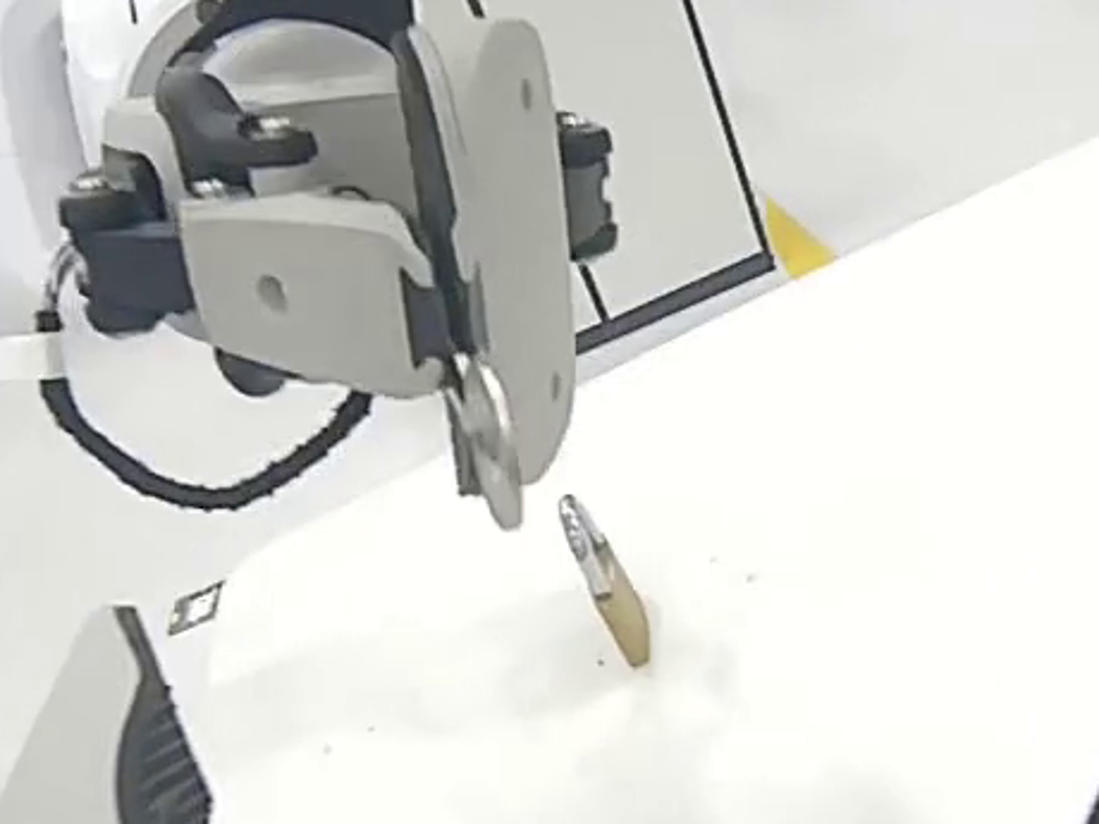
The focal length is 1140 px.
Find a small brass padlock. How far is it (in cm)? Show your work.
Location: (608, 593)
Endpoints: (558, 502), (650, 658)
Apparent size = √((650 − 558)² + (658 − 502)²) = 181 px
Actual size ≈ 7.0 cm
Depth = focal length × actual size / apparent size = 1140 × 7.0 / 181 = 44.1 cm
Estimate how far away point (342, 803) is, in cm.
45.1
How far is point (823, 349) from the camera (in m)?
0.561
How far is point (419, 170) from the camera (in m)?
0.192
